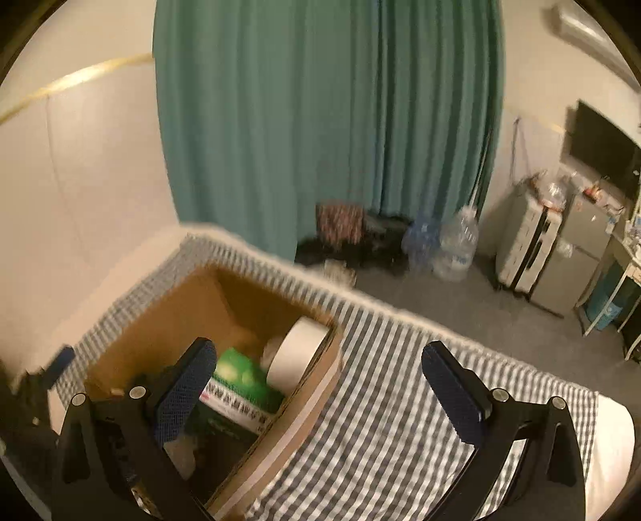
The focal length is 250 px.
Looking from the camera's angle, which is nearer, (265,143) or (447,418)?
(447,418)

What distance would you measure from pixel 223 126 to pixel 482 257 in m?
1.835

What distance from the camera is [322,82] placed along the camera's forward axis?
103.2 cm

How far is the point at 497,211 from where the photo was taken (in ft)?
4.643

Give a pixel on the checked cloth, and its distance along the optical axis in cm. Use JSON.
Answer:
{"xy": [381, 421], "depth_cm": 28.9}

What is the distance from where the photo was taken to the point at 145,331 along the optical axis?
270mm

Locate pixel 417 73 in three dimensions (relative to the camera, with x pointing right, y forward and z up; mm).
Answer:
(682, 1252, 1390)

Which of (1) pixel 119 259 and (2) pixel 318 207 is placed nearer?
(1) pixel 119 259

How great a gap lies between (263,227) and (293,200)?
0.245 m

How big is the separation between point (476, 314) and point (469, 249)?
0.369 meters

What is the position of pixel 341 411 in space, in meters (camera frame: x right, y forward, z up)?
(0.027, 0.304, -0.200)

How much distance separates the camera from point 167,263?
54.4 cm

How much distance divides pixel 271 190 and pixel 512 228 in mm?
1426

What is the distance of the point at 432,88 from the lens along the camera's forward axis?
1271mm

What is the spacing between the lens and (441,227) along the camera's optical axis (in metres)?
1.398

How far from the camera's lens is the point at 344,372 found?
0.353 metres

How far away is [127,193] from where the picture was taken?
0.492 m

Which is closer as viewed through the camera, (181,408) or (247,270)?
(181,408)
